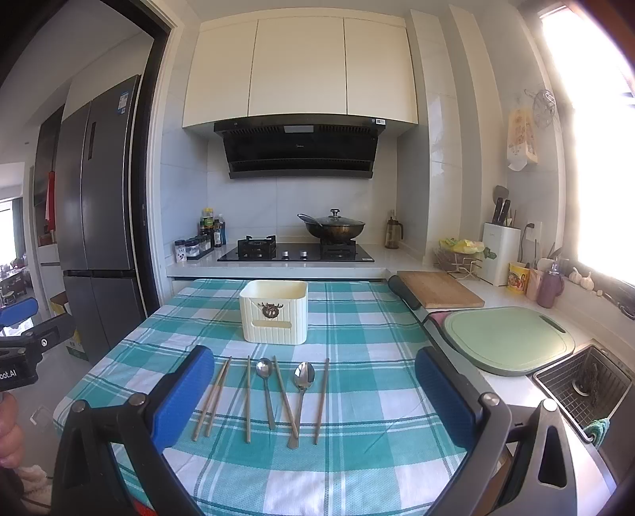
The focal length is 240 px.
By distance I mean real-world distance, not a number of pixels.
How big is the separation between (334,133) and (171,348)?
1.265m

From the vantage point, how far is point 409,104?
0.984m

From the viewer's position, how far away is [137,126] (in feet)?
2.453

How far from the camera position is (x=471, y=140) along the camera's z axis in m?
0.840

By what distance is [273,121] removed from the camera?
1.033 meters

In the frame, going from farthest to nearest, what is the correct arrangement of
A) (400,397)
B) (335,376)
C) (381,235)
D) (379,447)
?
(381,235) → (335,376) → (400,397) → (379,447)

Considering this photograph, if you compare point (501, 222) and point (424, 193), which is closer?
point (501, 222)

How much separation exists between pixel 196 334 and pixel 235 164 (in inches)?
43.59

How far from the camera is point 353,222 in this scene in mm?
1224

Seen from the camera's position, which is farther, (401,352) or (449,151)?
(449,151)

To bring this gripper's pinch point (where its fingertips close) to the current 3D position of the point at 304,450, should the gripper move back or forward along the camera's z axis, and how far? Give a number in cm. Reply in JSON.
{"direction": "forward", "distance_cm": 16.8}

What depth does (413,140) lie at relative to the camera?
1114 millimetres

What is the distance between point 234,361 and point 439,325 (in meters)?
0.495

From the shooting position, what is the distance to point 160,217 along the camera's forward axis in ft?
3.122

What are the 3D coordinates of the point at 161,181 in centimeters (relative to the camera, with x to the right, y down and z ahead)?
(-71.4, -43.9, 92.2)

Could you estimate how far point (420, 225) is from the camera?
115.7 cm

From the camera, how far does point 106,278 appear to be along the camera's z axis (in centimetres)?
98.3

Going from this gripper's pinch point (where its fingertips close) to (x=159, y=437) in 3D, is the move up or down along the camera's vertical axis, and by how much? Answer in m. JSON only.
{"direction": "down", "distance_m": 0.019}

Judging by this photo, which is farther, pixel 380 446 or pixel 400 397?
pixel 400 397

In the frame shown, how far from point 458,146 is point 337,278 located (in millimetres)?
907

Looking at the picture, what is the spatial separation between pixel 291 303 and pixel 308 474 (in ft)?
1.205

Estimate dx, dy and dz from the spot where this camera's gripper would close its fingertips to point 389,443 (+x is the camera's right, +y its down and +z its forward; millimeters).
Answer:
(118, 228, 173)

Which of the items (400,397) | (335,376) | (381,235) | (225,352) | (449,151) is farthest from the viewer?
(381,235)

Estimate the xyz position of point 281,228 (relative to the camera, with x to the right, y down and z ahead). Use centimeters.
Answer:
(-21.0, -30.1, 156.2)

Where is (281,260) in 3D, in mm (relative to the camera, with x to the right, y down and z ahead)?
(-149, -69, 1149)

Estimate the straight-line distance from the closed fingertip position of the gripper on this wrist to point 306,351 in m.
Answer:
0.456

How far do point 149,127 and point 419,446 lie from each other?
1387 millimetres
